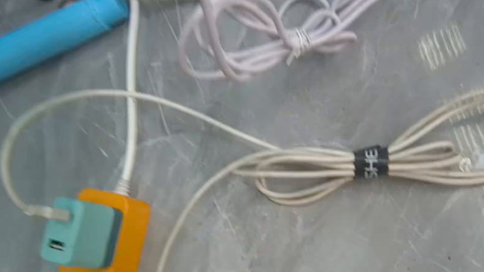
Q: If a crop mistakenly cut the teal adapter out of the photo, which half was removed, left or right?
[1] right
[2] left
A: [2]
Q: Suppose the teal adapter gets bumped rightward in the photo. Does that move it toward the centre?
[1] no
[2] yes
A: [2]
